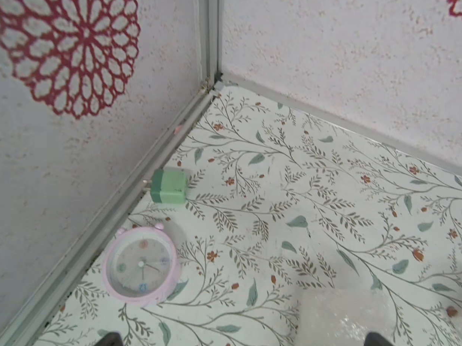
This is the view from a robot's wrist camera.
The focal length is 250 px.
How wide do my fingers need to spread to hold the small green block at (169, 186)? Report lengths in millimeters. Roughly 47 millimeters.
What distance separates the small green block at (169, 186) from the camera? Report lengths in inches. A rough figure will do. The camera is 14 inches from the small green block at (169, 186).
